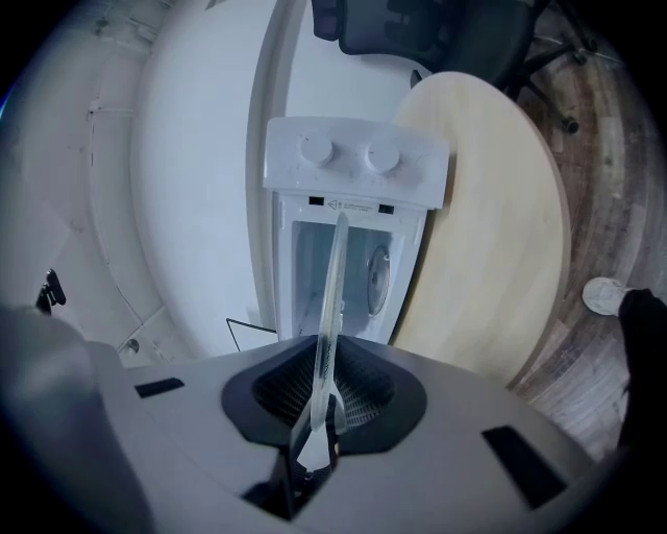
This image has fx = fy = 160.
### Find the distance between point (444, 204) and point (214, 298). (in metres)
1.689 m

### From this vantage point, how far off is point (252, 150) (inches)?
28.3 in or so.

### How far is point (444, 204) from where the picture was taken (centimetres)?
It's about 19.6 cm away.

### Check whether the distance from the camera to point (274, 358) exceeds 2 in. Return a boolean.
true

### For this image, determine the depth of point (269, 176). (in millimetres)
Approximately 178 mm.

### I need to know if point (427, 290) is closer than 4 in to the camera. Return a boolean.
false

